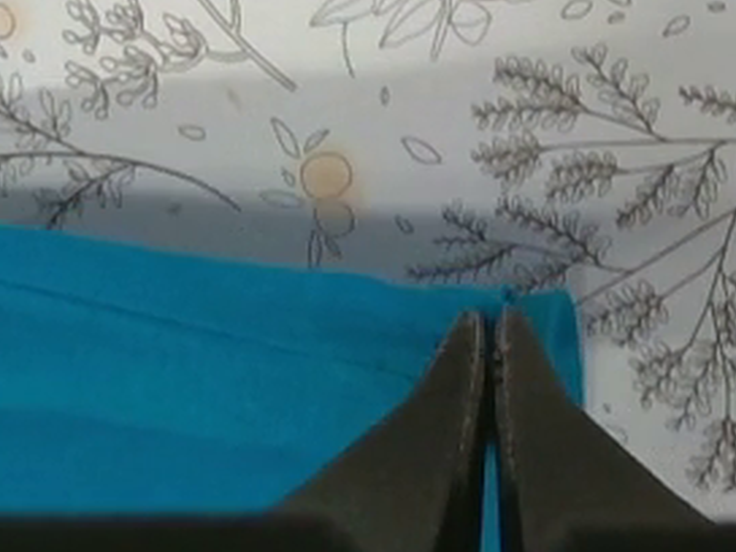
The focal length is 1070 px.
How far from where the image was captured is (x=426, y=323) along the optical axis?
20.3cm

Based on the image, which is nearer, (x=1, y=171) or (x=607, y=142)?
(x=607, y=142)

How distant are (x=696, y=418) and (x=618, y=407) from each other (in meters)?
0.02

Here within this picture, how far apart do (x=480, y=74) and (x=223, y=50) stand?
6.2 centimetres

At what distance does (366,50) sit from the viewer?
238 millimetres

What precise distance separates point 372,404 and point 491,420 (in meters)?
0.10

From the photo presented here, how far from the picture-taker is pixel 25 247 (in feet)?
0.72

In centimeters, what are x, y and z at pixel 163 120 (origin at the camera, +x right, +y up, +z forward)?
(-4.8, 3.8, 26.1)

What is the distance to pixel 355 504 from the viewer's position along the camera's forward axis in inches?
3.30

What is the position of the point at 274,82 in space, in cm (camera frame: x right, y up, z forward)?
(-2.1, 4.5, 24.8)

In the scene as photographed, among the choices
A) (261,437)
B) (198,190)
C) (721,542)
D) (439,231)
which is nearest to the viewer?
(721,542)

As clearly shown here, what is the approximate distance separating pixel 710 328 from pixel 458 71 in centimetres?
7.8

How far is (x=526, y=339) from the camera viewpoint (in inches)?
5.14

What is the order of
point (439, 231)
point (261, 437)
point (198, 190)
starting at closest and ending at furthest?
point (261, 437) → point (439, 231) → point (198, 190)

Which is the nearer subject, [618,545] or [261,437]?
[618,545]

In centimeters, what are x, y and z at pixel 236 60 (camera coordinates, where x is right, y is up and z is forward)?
(-3.0, 5.0, 25.0)

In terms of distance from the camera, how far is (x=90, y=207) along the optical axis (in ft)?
0.90

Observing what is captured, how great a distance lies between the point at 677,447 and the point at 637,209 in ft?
0.18

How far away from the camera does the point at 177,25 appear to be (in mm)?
254

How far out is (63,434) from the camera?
0.768ft

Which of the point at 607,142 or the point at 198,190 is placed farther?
the point at 198,190

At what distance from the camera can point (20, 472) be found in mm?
240

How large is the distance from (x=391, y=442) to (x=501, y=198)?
142mm
